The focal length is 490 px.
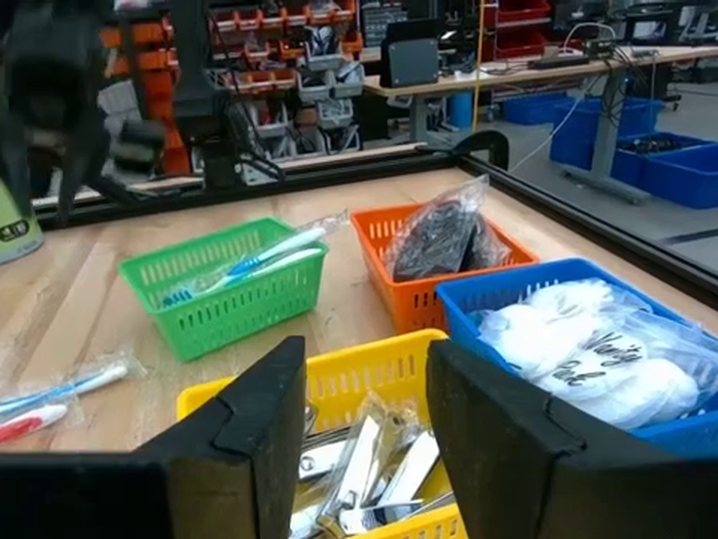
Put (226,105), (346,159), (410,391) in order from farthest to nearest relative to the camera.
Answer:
(346,159)
(226,105)
(410,391)

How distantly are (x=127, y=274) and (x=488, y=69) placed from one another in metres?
2.674

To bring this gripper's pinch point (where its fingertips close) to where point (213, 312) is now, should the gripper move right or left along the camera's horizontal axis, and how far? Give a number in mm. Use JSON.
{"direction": "left", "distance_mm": 115}

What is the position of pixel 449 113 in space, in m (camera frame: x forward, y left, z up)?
(3.752, -0.673, 1.182)

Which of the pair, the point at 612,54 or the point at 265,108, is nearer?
the point at 265,108

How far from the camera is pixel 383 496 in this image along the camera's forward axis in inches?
9.36

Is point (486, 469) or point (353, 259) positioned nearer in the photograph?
point (486, 469)

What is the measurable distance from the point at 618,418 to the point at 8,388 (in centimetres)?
40.8

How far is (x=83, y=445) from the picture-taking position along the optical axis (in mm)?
296

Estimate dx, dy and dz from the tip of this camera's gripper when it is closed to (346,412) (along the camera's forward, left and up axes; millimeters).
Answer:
(173, 8, -64)

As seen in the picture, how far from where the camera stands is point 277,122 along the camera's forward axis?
7.982ft

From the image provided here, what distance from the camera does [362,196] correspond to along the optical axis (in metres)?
0.700

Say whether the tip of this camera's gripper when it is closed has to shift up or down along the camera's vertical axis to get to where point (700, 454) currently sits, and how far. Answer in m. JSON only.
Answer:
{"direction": "down", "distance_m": 0.067}

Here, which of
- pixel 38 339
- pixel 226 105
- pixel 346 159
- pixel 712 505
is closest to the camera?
pixel 712 505

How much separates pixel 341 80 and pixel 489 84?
750mm

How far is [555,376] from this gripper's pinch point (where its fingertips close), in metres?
0.189

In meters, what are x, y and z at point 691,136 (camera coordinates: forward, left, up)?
(3.484, -2.239, 0.895)

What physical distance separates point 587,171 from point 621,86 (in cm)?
67.2

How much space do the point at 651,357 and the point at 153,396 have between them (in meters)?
0.306

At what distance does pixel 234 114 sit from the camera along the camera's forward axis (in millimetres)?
679

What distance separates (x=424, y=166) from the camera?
81.1cm

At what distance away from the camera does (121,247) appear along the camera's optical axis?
580mm

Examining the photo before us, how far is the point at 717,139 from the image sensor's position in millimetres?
3655

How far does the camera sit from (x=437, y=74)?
2436 millimetres

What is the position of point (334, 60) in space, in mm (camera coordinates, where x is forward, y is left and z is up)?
(2340, 124, 1005)

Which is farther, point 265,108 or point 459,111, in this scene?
point 459,111

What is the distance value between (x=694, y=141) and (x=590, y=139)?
609mm
